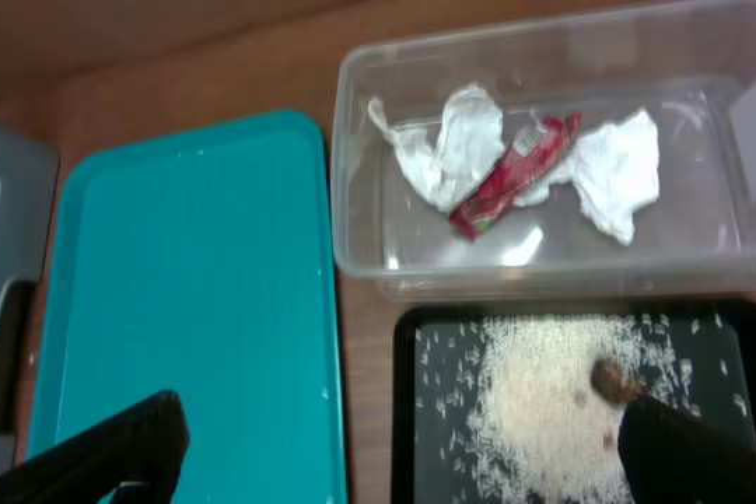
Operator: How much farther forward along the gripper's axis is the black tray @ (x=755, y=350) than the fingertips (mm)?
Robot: 197mm
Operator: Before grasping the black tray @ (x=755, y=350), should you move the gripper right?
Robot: yes
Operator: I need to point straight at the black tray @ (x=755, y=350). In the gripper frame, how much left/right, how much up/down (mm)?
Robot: right by 256mm, down by 131mm
